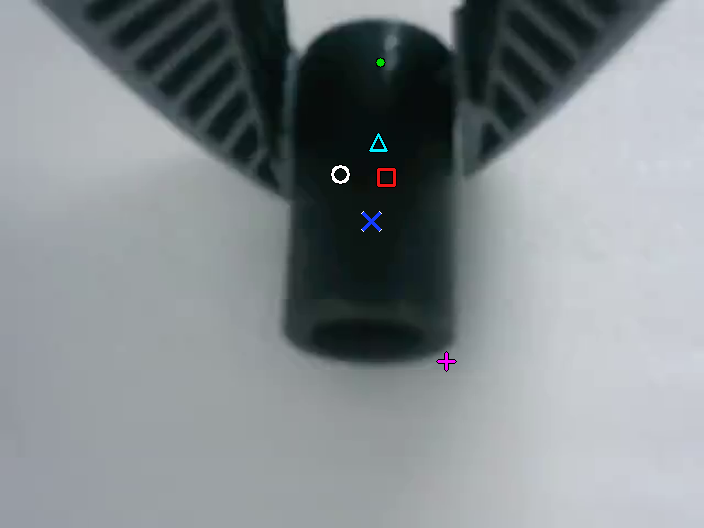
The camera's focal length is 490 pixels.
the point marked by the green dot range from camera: 8.2 centimeters
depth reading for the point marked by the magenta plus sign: 13.0 centimeters
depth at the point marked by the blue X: 8.1 centimeters
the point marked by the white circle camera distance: 8.3 centimeters
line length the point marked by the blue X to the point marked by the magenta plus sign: 6.2 centimeters
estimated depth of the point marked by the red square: 8.2 centimeters
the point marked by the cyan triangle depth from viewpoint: 8.2 centimeters
